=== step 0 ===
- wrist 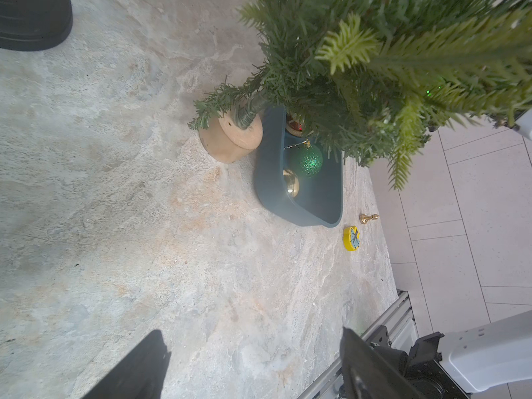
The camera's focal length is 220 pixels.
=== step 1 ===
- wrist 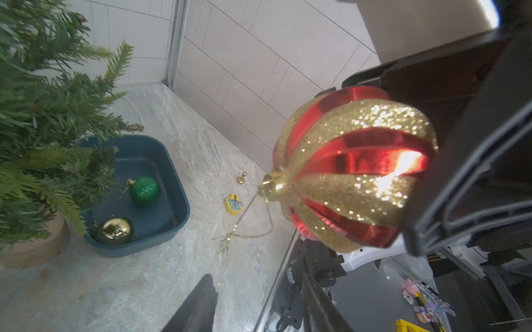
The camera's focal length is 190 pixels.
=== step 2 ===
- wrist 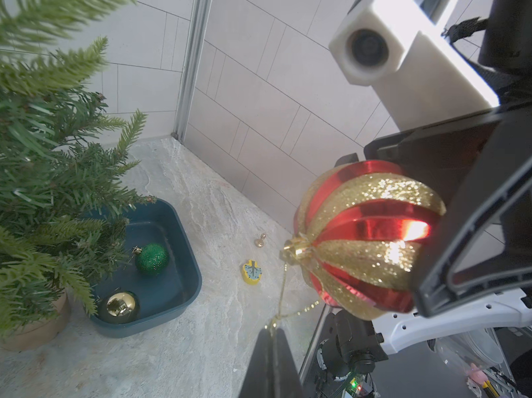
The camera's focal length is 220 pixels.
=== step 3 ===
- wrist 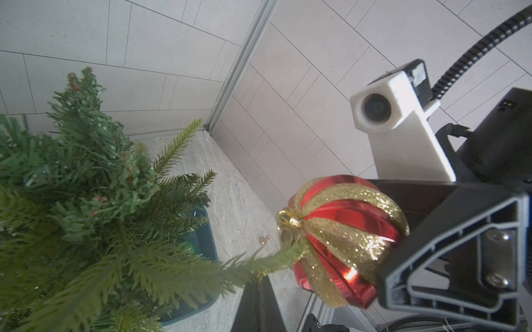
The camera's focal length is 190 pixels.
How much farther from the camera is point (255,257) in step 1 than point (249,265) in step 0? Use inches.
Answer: 5.5 inches.
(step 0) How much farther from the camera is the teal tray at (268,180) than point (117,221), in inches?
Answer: Approximately 4.4 inches.
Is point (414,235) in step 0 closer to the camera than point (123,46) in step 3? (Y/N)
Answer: N.
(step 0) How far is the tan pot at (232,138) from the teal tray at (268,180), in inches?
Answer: Approximately 3.1 inches.
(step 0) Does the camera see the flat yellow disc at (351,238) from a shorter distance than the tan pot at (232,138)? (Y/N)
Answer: N.
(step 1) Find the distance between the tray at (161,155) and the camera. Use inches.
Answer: Approximately 17.8 inches.
